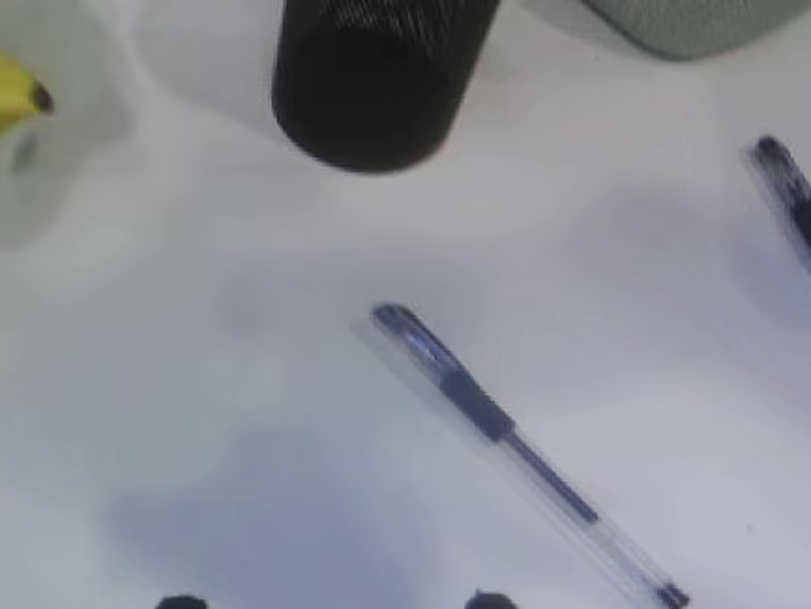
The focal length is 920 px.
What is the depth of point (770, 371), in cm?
36.7
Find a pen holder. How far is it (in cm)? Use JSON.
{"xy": [375, 74], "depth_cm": 34.1}
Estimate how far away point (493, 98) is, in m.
0.414
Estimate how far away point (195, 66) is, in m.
0.397
